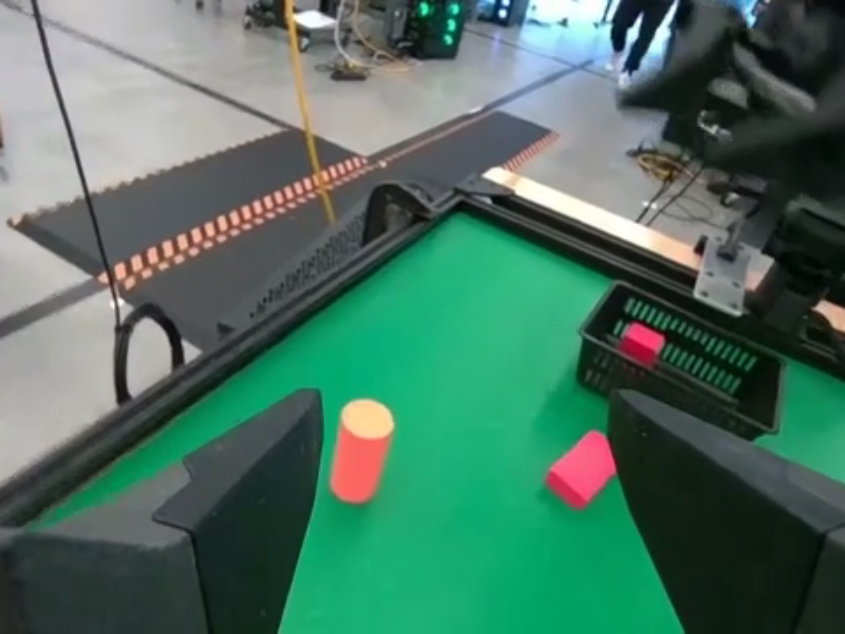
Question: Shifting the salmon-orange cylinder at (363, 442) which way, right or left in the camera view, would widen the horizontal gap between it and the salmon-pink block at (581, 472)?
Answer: left

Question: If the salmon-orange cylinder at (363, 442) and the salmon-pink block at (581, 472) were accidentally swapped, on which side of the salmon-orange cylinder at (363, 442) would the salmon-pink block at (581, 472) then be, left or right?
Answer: left

